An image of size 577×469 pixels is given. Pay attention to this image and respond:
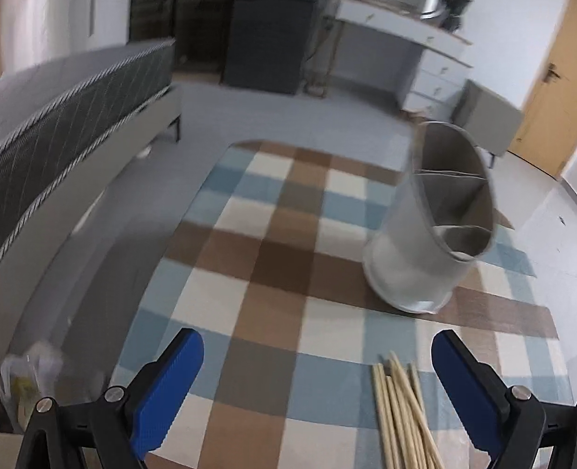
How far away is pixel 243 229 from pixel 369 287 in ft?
0.536

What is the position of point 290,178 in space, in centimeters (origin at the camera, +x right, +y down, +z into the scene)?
(0.2, -8.5, 43.3)

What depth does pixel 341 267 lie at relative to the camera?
1.068 feet

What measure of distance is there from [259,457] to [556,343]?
0.449 meters

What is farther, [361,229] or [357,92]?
[357,92]

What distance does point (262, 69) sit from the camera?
156.5 centimetres

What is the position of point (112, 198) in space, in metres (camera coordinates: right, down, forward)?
(-0.594, -0.129, 0.837)

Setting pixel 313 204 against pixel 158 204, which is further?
pixel 158 204

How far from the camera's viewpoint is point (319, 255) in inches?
13.09

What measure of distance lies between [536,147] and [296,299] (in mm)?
3014

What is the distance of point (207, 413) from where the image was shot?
196mm

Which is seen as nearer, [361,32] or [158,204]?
[158,204]

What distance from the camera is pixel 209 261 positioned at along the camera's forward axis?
30.4cm

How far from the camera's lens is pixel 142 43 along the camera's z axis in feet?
2.659

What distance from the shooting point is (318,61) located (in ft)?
6.107

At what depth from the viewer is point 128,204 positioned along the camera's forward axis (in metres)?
0.830

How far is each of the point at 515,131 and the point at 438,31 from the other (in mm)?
788

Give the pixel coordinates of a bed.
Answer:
(37, 133)
